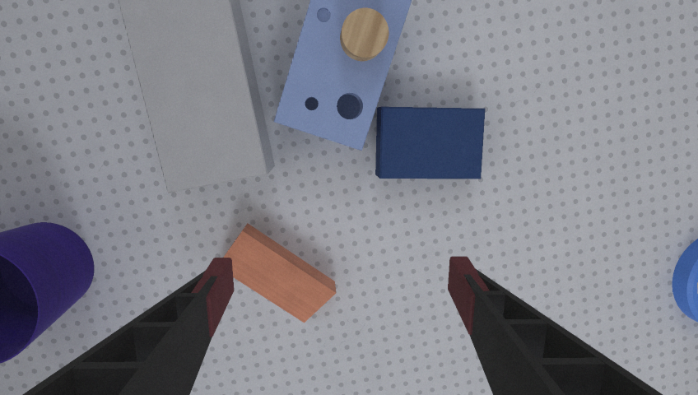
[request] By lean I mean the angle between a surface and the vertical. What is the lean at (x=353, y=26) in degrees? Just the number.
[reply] 90
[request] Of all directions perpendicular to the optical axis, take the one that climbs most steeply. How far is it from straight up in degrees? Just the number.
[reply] 80
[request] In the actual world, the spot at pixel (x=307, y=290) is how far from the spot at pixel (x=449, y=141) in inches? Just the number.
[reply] 6.5
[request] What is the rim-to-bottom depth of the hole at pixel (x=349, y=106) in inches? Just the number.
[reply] 0.9
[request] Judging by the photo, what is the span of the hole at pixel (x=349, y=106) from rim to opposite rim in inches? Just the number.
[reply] 0.7
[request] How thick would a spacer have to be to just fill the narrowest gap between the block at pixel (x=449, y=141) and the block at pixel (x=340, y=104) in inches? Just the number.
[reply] 0.2
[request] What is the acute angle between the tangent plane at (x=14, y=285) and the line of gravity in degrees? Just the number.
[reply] 90
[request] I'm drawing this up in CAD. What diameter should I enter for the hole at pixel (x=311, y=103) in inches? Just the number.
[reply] 0.4
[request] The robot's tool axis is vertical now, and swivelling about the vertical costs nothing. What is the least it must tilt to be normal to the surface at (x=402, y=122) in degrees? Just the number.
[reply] 0
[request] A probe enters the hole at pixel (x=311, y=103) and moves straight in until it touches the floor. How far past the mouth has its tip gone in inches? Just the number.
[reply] 0.5
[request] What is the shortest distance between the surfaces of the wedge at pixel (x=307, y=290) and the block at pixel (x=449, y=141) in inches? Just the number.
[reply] 3.7
